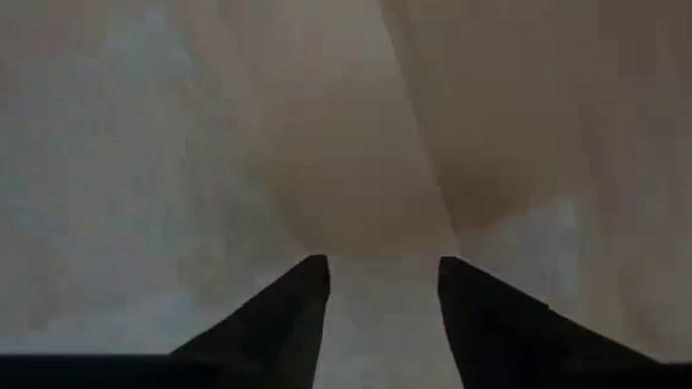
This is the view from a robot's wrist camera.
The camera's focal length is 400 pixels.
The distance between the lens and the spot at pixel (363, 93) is 114 mm.
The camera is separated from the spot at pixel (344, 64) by 113 mm.
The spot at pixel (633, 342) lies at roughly 121 mm from the camera.
